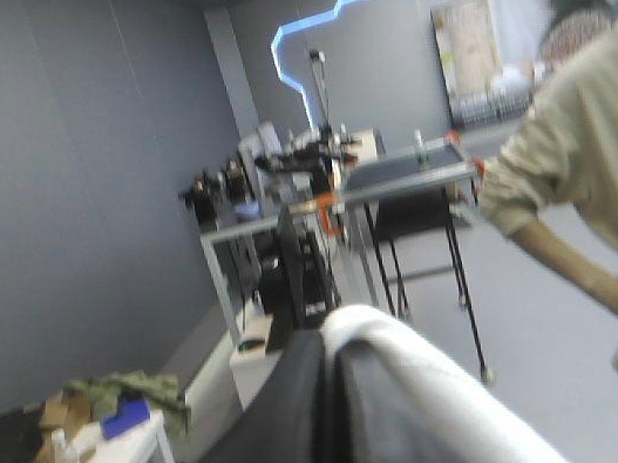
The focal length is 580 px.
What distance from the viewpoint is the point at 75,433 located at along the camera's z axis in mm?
2256

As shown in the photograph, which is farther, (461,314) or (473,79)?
(473,79)

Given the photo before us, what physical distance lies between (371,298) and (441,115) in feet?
9.875

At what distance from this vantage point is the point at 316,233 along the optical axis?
119.74 inches

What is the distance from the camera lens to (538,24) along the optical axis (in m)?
5.629

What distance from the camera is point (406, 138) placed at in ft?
20.373

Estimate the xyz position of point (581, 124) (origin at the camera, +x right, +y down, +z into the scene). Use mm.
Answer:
(507, -199, 1068)

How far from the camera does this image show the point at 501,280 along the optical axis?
4224 mm

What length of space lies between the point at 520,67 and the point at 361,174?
9.971 ft

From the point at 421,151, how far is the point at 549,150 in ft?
8.510

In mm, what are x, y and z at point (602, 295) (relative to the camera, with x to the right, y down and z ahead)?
(557, 123, 1097)

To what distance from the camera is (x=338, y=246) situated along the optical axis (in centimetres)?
328.9

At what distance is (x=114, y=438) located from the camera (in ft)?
6.906

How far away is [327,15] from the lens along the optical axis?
616.7cm

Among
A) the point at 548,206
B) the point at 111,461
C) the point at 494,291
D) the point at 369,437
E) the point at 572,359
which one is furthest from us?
the point at 494,291

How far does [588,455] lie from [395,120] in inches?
173.83

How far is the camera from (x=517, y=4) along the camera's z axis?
5649 millimetres

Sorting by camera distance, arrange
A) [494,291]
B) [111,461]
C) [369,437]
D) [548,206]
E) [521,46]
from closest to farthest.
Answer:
[369,437], [548,206], [111,461], [494,291], [521,46]

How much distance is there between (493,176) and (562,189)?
0.139m

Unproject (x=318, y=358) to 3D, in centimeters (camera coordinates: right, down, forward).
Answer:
(0.2, 2.2, 10.2)

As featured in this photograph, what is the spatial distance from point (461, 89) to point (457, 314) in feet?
9.618

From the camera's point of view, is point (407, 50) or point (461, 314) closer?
point (461, 314)

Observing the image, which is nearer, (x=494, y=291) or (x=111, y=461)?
(x=111, y=461)
